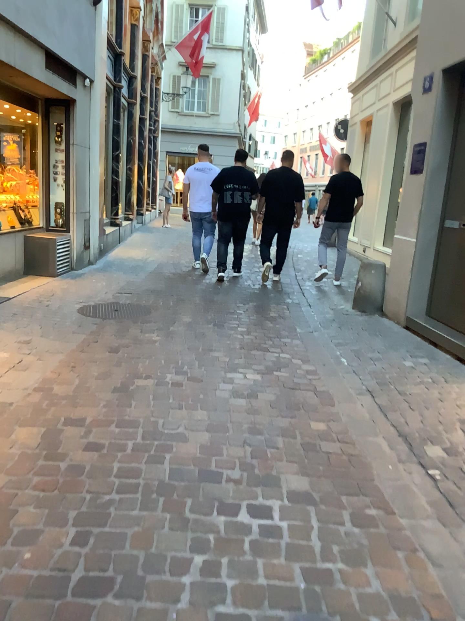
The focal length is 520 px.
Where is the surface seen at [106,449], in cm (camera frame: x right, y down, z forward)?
(-59, 68, 242)

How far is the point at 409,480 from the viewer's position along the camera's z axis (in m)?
2.33

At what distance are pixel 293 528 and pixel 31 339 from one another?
279 centimetres

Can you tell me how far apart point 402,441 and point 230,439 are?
92 cm

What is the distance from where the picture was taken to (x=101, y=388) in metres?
3.13

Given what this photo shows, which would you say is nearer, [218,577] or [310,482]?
[218,577]

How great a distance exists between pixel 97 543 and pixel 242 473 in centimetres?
74

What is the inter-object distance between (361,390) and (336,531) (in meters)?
1.60

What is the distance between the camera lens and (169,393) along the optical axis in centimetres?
312

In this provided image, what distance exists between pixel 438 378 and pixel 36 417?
273 centimetres

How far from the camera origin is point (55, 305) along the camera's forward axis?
4.97 meters

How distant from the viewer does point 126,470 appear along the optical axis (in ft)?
7.38

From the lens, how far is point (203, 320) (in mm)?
4746

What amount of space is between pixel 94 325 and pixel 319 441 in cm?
246

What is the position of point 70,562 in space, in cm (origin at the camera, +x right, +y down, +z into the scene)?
(-53, 84, 168)

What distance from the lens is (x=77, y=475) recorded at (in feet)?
7.19

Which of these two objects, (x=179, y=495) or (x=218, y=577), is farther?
(x=179, y=495)

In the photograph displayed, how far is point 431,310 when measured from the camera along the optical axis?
461cm

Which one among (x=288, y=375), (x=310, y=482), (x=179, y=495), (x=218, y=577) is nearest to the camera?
(x=218, y=577)

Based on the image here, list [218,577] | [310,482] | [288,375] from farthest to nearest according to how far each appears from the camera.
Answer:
1. [288,375]
2. [310,482]
3. [218,577]

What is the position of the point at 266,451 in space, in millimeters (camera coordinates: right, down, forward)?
(170, 719, 2516)

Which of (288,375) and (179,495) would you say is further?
(288,375)

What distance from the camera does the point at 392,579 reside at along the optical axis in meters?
1.73
